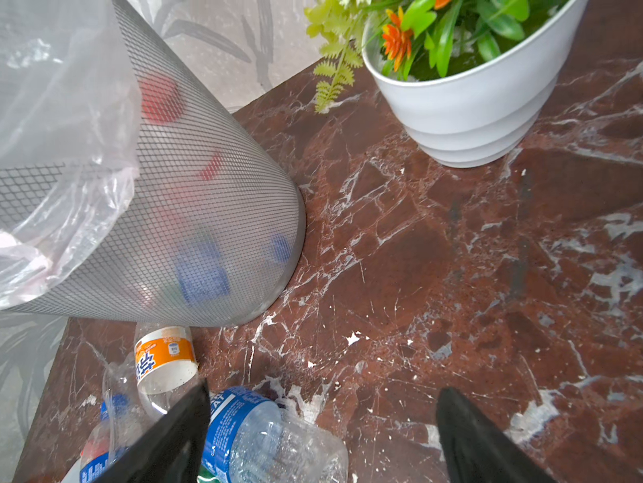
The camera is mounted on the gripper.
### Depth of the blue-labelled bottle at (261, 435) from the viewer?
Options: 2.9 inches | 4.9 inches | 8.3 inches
8.3 inches

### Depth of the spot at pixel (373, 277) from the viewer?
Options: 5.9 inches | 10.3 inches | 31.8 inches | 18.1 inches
10.3 inches

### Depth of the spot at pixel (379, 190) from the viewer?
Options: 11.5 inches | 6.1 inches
11.5 inches

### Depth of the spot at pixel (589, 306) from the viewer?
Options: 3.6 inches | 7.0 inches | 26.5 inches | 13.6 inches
7.0 inches

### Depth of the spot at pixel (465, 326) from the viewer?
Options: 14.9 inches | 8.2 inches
8.2 inches

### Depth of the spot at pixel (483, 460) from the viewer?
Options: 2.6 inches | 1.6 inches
2.6 inches

